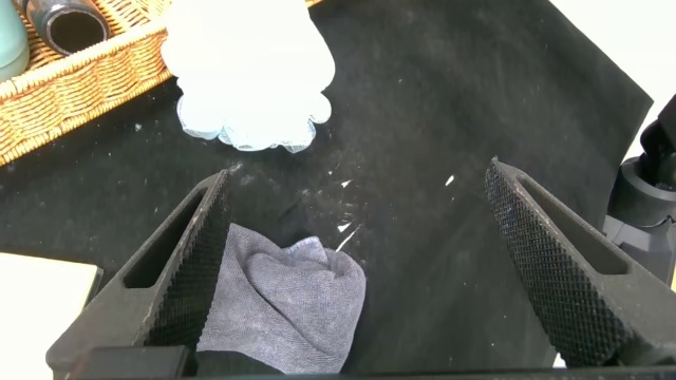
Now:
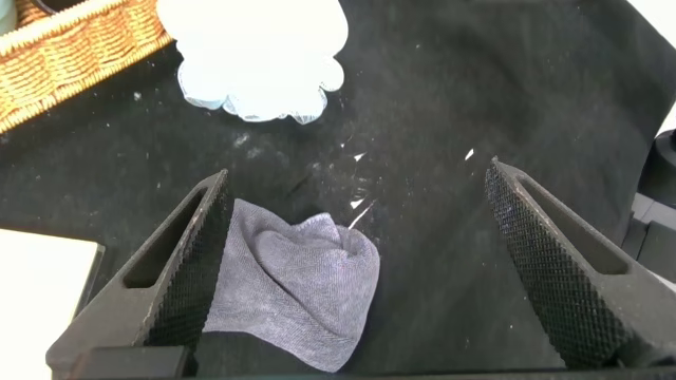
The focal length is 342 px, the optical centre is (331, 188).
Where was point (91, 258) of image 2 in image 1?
[90, 280]
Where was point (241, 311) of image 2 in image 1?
[233, 330]
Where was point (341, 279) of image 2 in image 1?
[329, 298]
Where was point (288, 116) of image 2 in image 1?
[280, 146]
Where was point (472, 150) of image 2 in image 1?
[452, 176]
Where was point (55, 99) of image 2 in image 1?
[61, 130]
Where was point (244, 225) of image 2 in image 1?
[237, 248]
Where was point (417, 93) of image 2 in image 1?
[400, 124]
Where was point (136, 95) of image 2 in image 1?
[137, 126]
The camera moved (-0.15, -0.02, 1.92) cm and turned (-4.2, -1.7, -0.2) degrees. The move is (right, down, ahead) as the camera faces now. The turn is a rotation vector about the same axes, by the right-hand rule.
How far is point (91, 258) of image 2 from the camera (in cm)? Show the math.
In image 1: (90, 280)
Lens distortion: small
Corrected for the turn = (90, 280) rotated by (4.2, 1.7, 0.2) degrees = (108, 251)
Disparity in x = 108 - 91 = 17 px
Pixels from centre = 108 - 331 = -223 px
Depth = (focal length * move right - pixels from centre * move ahead) / disparity = (342 * (-0.15) - (-223) * 1.92) / 17 = (-51.3 - (-428.16)) / 17 = 376.86 / 17 = 22.2 cm
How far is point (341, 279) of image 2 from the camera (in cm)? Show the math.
In image 1: (329, 298)
Lens distortion: small
Corrected for the turn = (329, 298) rotated by (4.2, 1.7, 0.2) degrees = (339, 271)
Disparity in y = 271 - 279 = -8 px, too small to triangulate
Depth ≈ 22.7 cm
